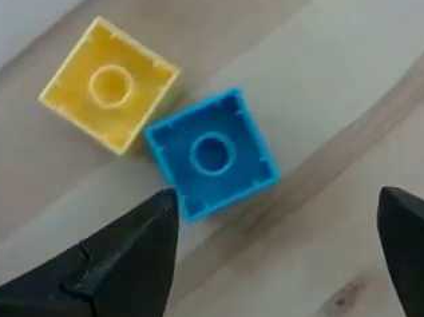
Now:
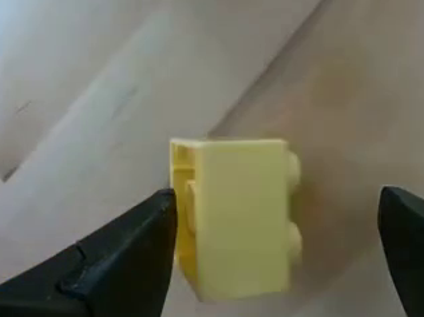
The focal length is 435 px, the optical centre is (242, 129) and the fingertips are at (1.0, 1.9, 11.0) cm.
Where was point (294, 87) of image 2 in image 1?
[119, 4]
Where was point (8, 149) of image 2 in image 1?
out of view
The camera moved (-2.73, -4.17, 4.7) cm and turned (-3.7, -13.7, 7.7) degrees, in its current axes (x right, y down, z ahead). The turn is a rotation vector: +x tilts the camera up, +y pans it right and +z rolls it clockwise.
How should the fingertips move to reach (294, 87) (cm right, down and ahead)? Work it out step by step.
Same point in image 1: (119, 4)
Lens distortion: small
Corrected for the turn = (119, 4) rotated by (3.7, 13.7, -7.7) degrees = (208, -11)
Shift in y = -11 − 87 = -98 px
Pixels from centre = -11 − 129 = -140 px
Depth = (focal length × move down − pixels from centre × move ahead) / shift = (435 × (-4.17) − (-140) × 4.7) / (-98) = (-1813.95 − (-658)) / (-98) = -1155.95 / (-98) = 11.8 cm
Right of the camera = (x − centre x) × depth / focal length = (294 − 242) × 11.8 / 435 = 1.4 cm
Down from the camera = (y − centre y) × depth / focal length = (87 − 129) × 11.8 / 435 = -1.1 cm
Offset = (right, down, depth) − fingertips = (1.4, -1.1, 11.8) − (1.0, 1.9, 11.0) = (0.4, -3.0, 0.8) cm
If I closed now, would that point be between the fingertips? no
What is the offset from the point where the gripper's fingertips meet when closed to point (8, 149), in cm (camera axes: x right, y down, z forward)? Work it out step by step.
Same point in image 1: out of view, so can't triangulate
Depth by eye ≈ 13.5 cm
Right of the camera = (x − centre x) × depth / focal length = (8 − 242) × 13.5 / 435 = -7.3 cm
Down from the camera = (y − centre y) × depth / focal length = (149 − 129) × 13.5 / 435 = 0.6 cm
Offset = (right, down, depth) − fingertips = (-7.3, 0.6, 13.5) − (1.0, 1.9, 11.0) = (-8.3, -1.3, 2.5) cm
If I closed now, would that point be between the fingertips? no
